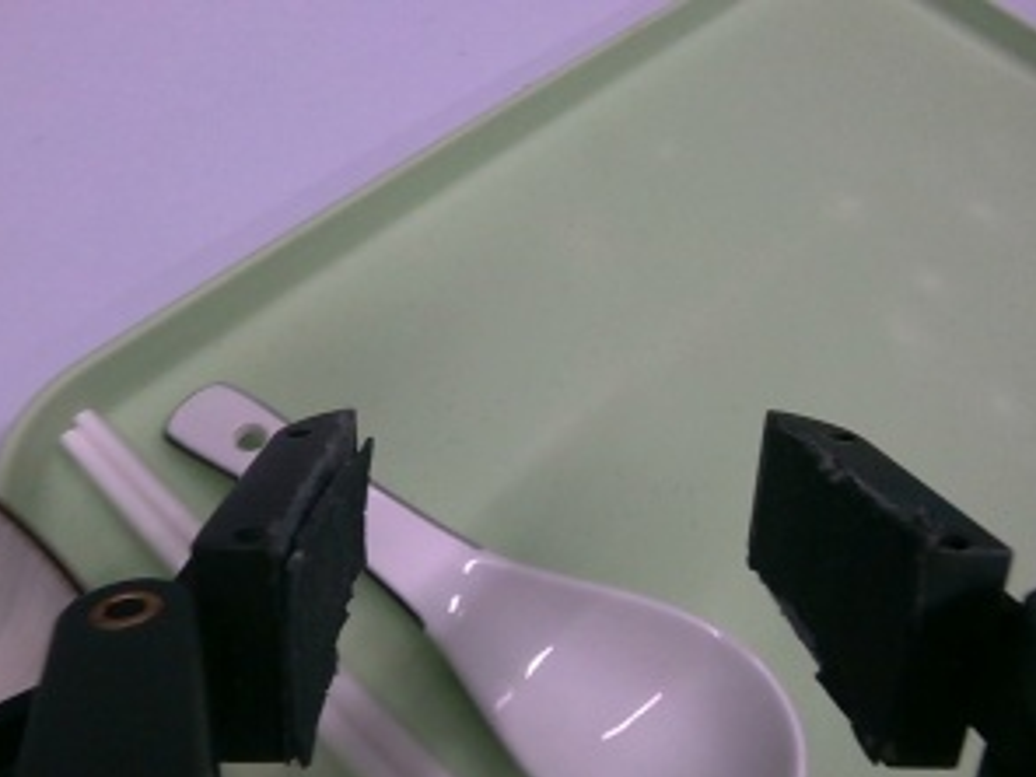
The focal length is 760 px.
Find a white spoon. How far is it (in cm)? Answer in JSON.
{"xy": [638, 715], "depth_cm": 13.7}
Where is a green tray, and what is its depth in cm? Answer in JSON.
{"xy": [831, 211], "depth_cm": 23.6}
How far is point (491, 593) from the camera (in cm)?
15.1
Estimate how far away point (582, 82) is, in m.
0.24
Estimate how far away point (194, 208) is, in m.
0.19
